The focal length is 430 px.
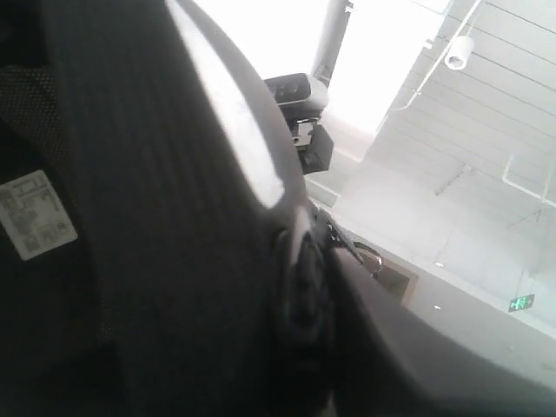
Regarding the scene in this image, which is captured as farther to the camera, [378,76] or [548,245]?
[548,245]

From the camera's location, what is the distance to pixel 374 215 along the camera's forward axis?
5.170 meters

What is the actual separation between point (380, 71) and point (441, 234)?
291.9cm

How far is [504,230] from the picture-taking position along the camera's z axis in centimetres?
534.8

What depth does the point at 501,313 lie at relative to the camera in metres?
5.142

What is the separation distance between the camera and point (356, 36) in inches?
110.74

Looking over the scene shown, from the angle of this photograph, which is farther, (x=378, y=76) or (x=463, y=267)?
(x=463, y=267)

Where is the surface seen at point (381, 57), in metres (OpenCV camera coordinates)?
(0.706, -0.884, 2.884)

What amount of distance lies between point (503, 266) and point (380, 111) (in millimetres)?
3214

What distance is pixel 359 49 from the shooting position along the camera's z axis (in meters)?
2.876

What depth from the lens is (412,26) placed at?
8.792ft

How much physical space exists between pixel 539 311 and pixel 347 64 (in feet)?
14.212

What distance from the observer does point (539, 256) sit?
17.408ft

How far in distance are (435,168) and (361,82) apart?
2.608m

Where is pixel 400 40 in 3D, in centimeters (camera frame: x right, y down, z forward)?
(79.7, -95.5, 276.0)

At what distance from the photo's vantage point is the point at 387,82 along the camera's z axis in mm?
3004

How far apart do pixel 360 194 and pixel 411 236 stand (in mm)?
787

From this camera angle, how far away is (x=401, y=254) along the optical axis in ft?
16.482

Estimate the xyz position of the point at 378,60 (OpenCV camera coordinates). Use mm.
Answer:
(687, -872, 2902)

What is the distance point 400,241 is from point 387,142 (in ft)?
3.907
